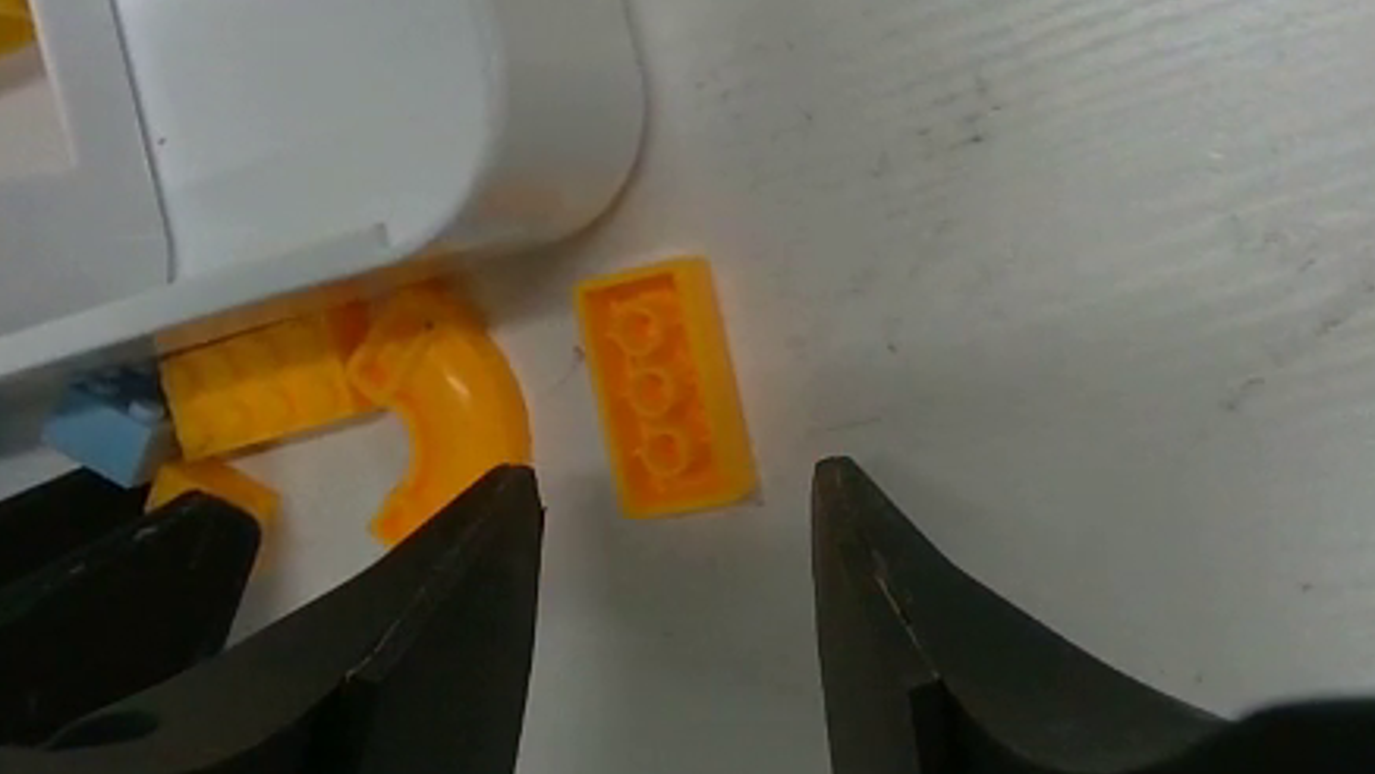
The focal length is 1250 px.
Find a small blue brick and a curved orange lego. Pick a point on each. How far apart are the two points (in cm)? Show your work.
Small blue brick: pixel (114, 426), depth: about 18.6 cm
Curved orange lego: pixel (429, 363), depth: about 17.4 cm
Offset across the image: about 5.2 cm
Depth offset = 18.6 - 17.4 = 1.2 cm
Total distance = sqrt(offset across the image^2 + depth offset^2) = sqrt(5.2^2 + 1.2^2) = 5.3 cm
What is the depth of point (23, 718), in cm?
15.1
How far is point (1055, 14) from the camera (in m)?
0.15
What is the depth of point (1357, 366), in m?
0.14
